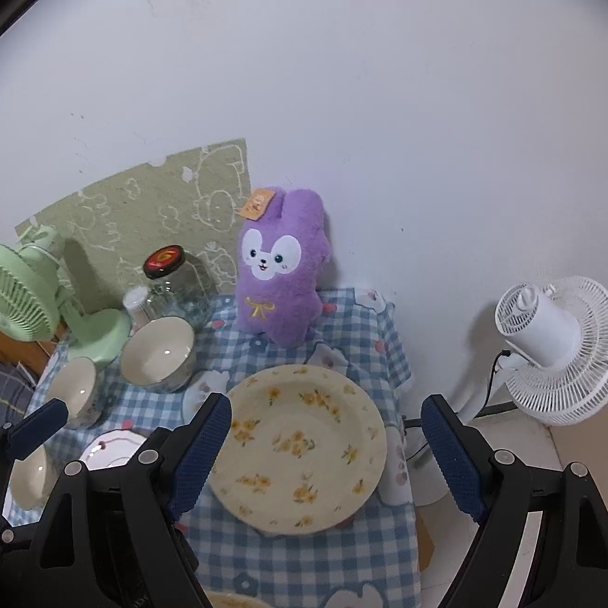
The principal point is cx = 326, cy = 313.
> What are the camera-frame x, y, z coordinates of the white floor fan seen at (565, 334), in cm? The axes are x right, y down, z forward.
(39.6, 2.1, 35.3)
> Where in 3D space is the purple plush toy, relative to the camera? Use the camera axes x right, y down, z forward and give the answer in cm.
(-5.2, -9.5, 36.1)
